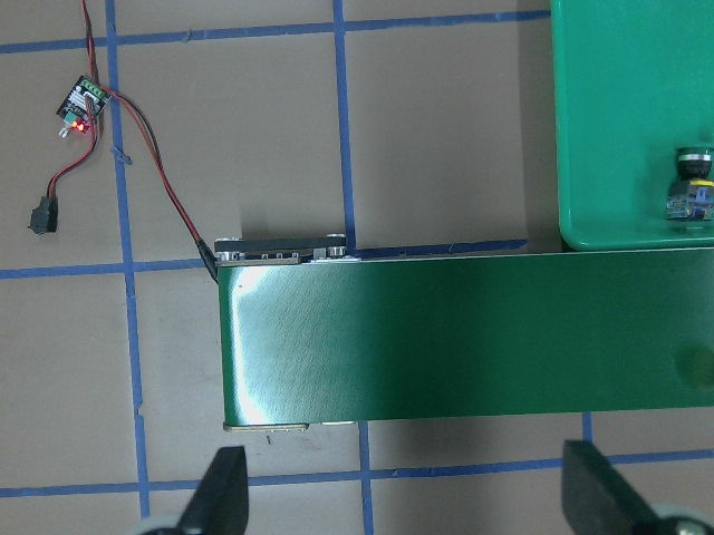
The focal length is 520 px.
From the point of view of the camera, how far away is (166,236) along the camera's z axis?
0.552 m

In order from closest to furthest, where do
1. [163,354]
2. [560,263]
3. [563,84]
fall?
[560,263], [563,84], [163,354]

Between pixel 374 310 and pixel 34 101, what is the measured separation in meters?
0.425

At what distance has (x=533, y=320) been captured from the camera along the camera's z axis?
0.474 meters

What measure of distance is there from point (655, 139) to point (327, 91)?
0.350 meters

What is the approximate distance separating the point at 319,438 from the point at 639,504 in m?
0.478

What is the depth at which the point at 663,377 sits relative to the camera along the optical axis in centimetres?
47.7

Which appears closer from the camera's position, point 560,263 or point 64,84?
point 560,263

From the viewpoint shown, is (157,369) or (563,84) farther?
(157,369)

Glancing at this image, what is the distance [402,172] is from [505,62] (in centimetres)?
15.8

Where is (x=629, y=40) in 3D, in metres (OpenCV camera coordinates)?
(0.283, -0.241, 0.542)

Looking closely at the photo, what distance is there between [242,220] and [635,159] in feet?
1.380

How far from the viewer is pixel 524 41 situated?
54.4cm

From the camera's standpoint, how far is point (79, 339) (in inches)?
21.90

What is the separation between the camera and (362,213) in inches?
21.67

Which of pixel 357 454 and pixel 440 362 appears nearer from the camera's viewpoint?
pixel 440 362

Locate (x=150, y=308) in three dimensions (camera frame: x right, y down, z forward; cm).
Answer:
(-22.5, 4.2, 55.5)

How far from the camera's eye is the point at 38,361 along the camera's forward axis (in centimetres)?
55.7

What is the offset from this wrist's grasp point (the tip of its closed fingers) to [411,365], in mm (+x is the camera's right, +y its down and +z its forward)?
(34, 30, 315)

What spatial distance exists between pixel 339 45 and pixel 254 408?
1.243 feet

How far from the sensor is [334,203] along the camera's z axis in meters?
0.550

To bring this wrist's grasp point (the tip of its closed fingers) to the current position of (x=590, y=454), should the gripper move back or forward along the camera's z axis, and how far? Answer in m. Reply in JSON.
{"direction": "back", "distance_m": 0.026}

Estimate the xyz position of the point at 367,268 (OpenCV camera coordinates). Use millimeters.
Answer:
(7, -1, 474)

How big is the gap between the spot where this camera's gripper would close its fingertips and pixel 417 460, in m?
0.428

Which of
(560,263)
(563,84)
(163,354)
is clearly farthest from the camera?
(163,354)

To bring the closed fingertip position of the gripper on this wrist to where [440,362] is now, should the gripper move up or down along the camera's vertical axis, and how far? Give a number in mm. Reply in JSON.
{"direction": "down", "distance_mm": 28}

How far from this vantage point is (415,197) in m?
0.550
